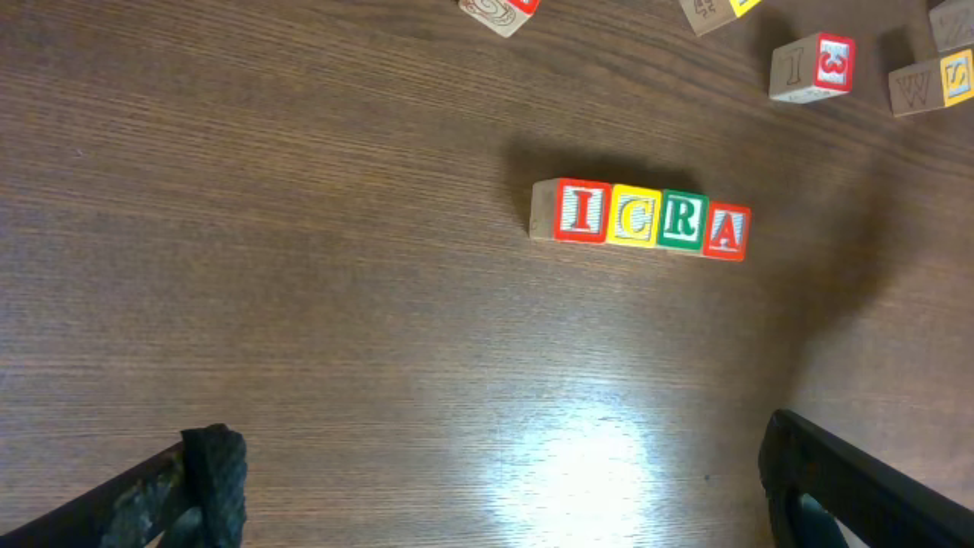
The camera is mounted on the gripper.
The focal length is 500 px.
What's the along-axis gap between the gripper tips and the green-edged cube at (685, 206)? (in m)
0.180m

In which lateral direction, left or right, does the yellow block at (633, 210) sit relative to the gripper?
right

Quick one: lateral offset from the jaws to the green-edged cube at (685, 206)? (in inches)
4.1in right

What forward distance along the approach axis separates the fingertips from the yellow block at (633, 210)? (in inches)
6.7in

